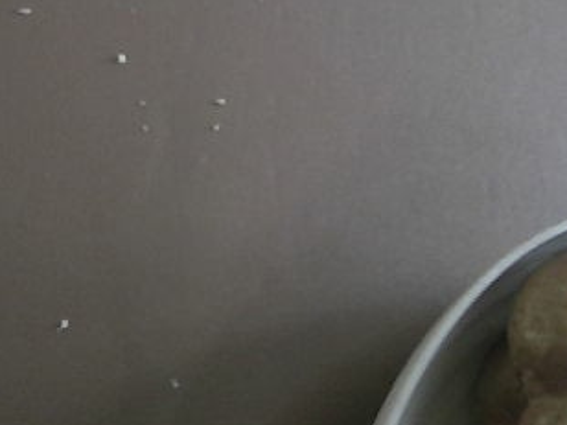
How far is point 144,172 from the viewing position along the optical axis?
0.632ft

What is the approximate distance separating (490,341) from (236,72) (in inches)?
3.37

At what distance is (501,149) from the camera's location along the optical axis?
0.752ft

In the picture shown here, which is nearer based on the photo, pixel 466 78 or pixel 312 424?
pixel 312 424

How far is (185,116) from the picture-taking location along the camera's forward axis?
0.20 metres

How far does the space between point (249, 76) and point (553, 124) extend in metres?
0.09

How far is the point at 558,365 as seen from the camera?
0.537 ft

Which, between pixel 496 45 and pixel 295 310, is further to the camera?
pixel 496 45

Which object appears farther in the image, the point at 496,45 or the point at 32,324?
the point at 496,45

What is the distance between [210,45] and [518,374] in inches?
4.03

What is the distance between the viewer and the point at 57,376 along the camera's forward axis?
0.580ft

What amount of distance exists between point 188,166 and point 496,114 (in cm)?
8.7

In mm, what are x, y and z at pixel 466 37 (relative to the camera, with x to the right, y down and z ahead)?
(50, -47, 233)

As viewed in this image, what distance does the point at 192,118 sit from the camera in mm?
200

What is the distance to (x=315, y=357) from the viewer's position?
7.78 inches

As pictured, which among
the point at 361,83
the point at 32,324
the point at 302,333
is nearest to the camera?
the point at 32,324

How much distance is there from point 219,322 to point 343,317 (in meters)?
0.03

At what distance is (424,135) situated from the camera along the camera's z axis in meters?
0.22

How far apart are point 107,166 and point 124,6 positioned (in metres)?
0.04

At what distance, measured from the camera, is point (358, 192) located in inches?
8.30

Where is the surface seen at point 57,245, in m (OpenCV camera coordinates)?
(-0.048, 0.007, 0.182)

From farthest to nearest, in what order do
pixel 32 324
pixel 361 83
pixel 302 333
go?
1. pixel 361 83
2. pixel 302 333
3. pixel 32 324

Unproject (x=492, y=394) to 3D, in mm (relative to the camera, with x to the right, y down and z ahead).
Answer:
(44, 38, 181)
